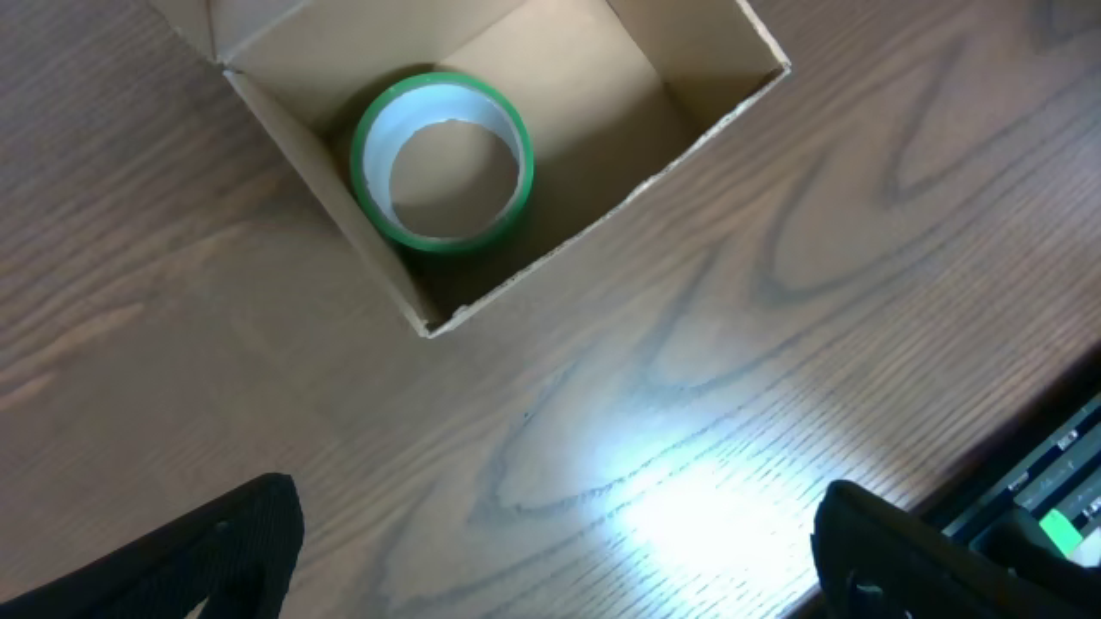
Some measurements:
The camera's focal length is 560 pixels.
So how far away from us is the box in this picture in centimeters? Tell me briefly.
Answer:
About 32.9 centimetres from the camera.
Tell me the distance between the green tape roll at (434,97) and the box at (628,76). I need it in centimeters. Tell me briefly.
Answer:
Around 11.8 centimetres, point to point.
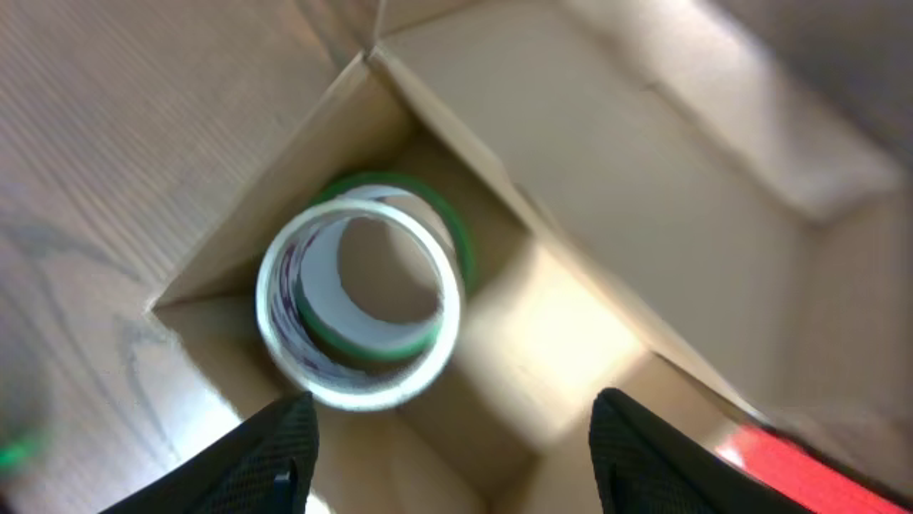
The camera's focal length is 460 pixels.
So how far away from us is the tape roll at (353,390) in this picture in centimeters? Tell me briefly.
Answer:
About 20.2 centimetres from the camera.
